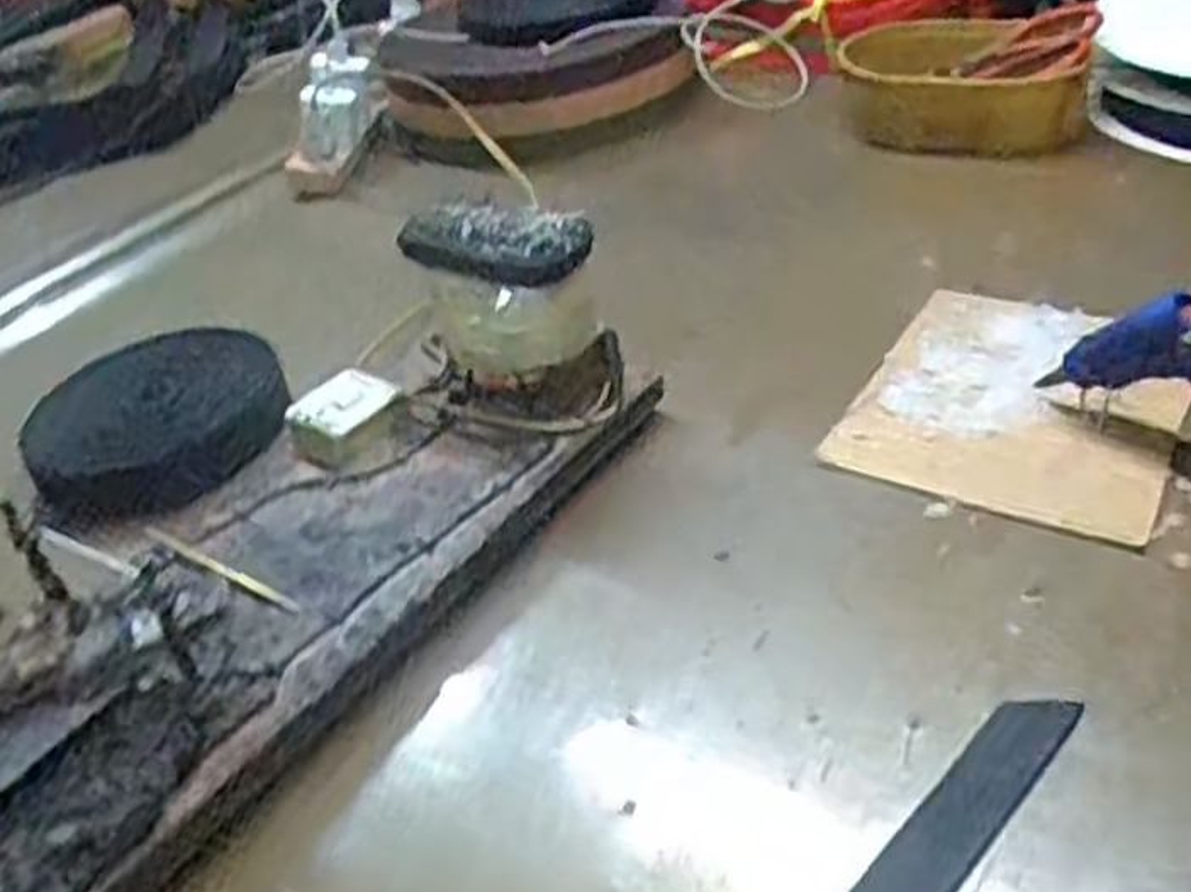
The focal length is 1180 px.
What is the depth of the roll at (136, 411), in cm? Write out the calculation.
Edge pixels: (34, 487), (280, 362)
Actual size ≈ 15.5 cm
Size in the image = √((280 - 34)² + (487 - 362)²) = 276 px
Depth = focal length × actual size / size in the image = 1180 × 15.5 / 276 = 66.3 cm
